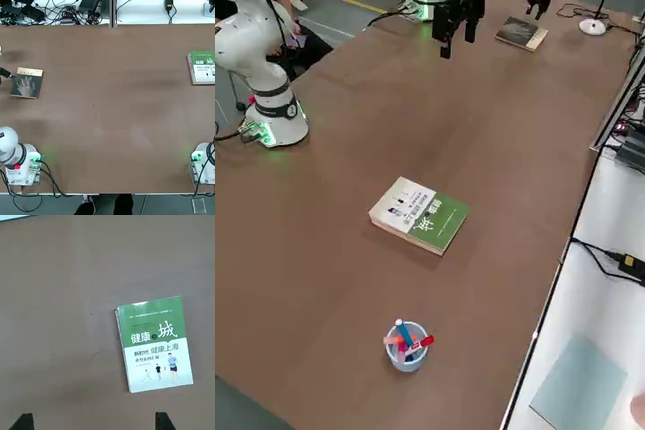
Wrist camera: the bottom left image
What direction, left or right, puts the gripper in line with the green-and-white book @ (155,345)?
Right
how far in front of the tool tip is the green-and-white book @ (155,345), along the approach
0.408 m
